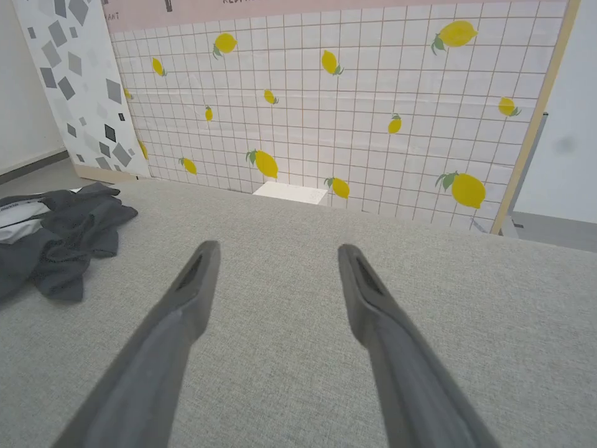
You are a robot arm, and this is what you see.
How far into the scene is the point at 283,409, counting from the camera in centimetres? Answer: 19.5 cm
I'd like to know the distance between the point at 283,409 and the point at 147,49. [centimetres] Answer: 114.8 cm
Taking depth into account, what's the distance between the point at 302,395 and the point at 298,155 in centimetres? Answer: 82.2 cm
Work out how far the point at 433,208 is from the point at 173,298. [centimetres] Answer: 90.4 cm
Which sits in front relative to the camera, the point at 302,395 or the point at 433,208? Answer: the point at 302,395
Which lies at the greater depth: the point at 147,49 or the point at 509,374? Answer: the point at 147,49
How far does the point at 298,155 lie from the point of view of this shot in centimetres? Answer: 95.8 cm
